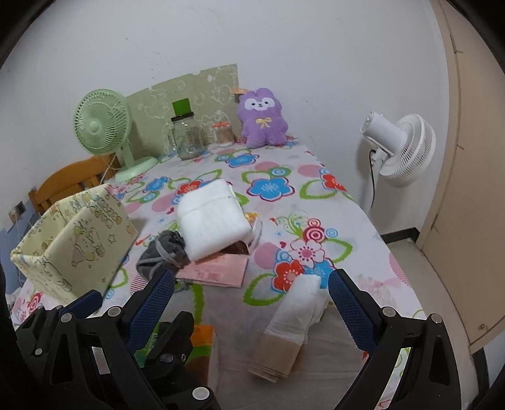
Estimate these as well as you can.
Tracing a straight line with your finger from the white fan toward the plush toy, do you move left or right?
Left
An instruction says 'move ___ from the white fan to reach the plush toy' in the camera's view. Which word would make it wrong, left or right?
Right
